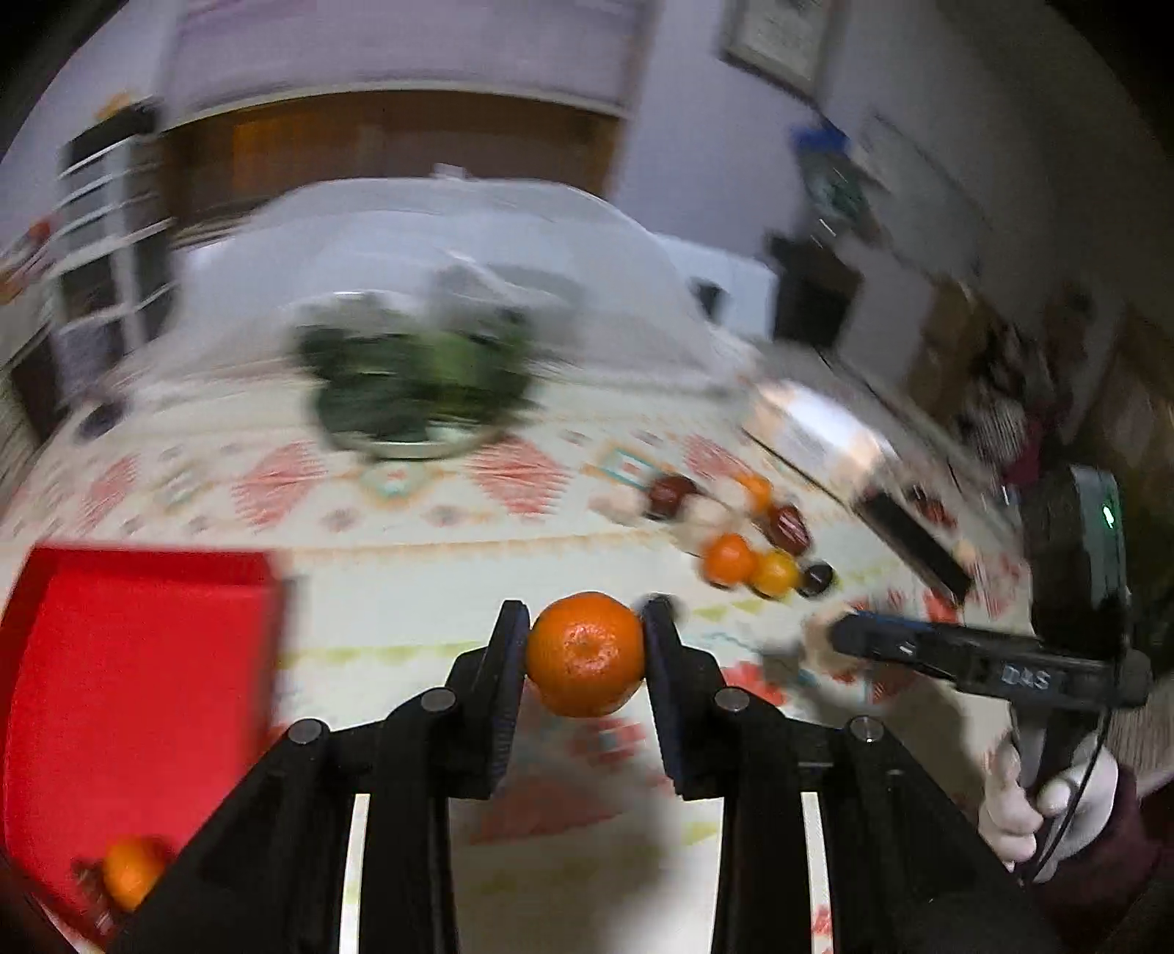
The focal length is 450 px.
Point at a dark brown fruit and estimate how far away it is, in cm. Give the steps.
Location: (670, 488)
Edge pixels: (648, 516), (684, 476)
Apparent size = sqrt((684 - 648)^2 + (516 - 476)^2) = 54 px
Real size ≈ 3.9 cm
Depth = focal length * real size / apparent size = 450 * 3.9 / 54 = 32.5 cm
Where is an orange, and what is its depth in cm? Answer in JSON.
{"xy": [585, 650], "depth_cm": 10.4}
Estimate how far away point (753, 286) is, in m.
0.97
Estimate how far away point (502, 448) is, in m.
0.35
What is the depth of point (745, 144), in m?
1.15
